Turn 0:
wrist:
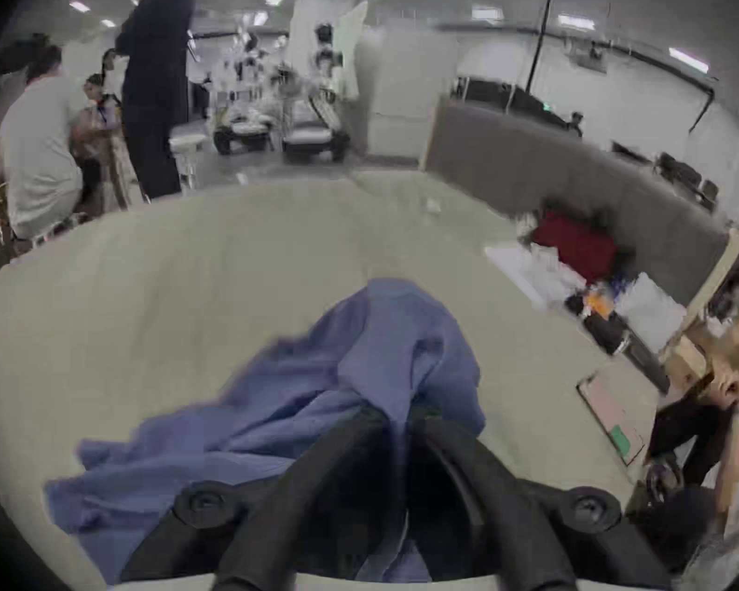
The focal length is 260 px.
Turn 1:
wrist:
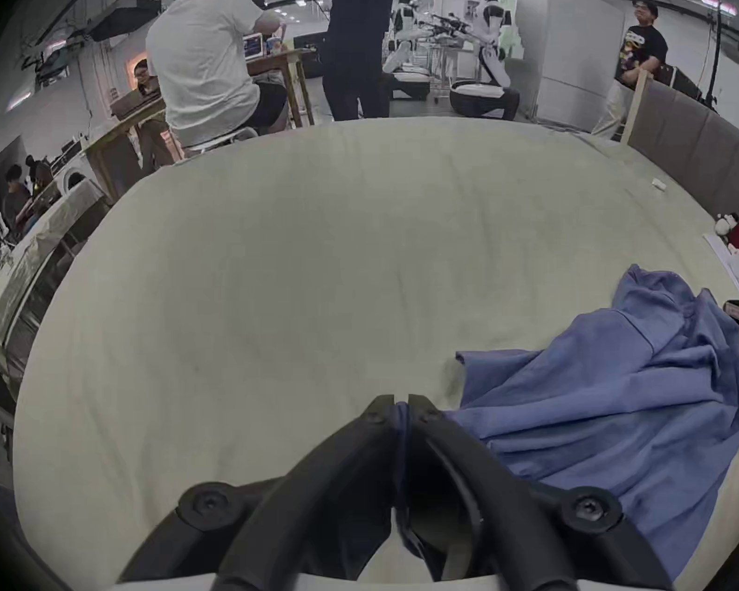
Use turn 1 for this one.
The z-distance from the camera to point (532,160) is 45.1 centimeters.
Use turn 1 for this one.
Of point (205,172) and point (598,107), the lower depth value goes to point (205,172).
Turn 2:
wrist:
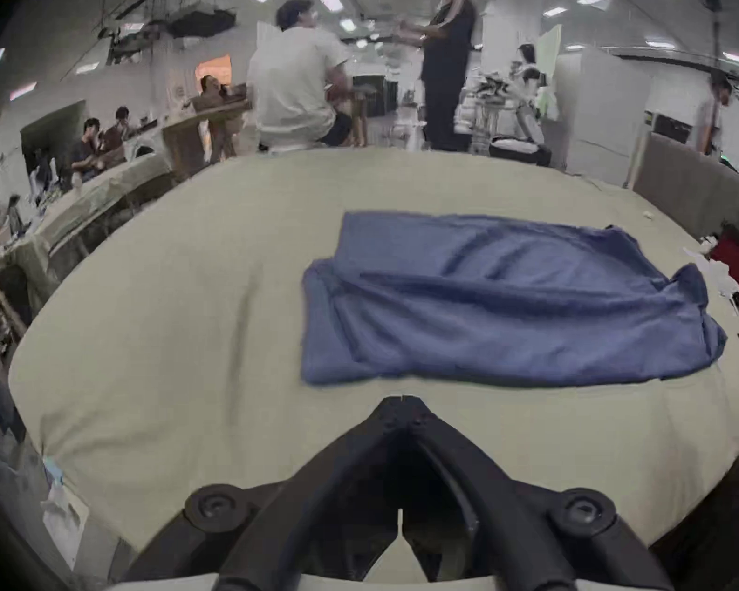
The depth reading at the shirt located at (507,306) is 25.6 centimeters.
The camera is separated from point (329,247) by 37.1 centimeters.
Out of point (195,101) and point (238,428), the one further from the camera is point (195,101).
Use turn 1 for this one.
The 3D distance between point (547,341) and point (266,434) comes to 26.1 centimeters.
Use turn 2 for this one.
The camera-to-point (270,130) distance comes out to 111.1 centimeters.
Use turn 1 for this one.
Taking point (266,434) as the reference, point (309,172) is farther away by 27.0 centimeters.
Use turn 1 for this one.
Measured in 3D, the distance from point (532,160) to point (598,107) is 315.9 centimeters.
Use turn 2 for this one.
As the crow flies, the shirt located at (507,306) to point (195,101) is 280.8 centimeters.
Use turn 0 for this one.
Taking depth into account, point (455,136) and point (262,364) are 99.6 centimeters apart.
